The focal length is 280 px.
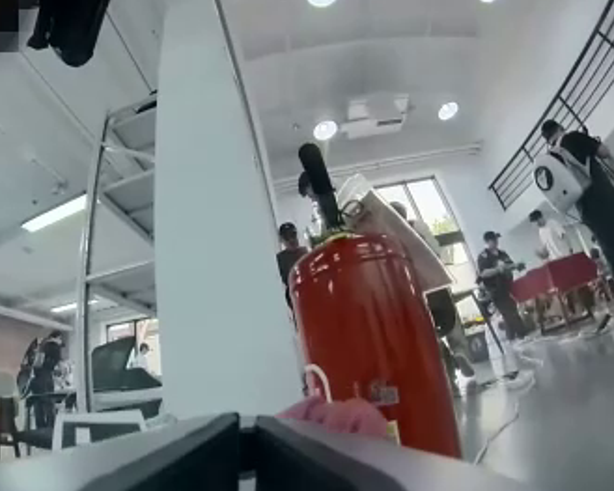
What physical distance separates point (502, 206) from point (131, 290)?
25.033ft

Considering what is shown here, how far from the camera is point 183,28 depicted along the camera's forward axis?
0.94 m

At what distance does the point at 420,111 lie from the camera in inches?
248.07

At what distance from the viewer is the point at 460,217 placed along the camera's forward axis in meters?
6.34

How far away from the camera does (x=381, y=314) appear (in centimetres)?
21.2

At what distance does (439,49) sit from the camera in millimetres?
5121

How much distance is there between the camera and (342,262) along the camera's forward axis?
0.759 ft

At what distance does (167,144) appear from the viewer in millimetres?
700

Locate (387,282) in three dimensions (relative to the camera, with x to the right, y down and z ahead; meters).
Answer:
(0.064, 0.029, 0.224)

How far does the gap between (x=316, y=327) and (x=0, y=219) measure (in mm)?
4239

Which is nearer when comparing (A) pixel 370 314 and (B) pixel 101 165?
(A) pixel 370 314

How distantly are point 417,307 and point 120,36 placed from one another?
2.42m

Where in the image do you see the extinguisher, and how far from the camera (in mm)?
(368, 331), 208 mm

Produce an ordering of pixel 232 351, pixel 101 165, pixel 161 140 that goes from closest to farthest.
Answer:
pixel 232 351 → pixel 161 140 → pixel 101 165

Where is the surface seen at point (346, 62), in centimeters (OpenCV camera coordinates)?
(81.0, -342.3, 496.6)

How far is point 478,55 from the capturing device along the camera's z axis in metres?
5.30

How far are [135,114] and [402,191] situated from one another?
6578 millimetres

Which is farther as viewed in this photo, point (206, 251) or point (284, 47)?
point (284, 47)
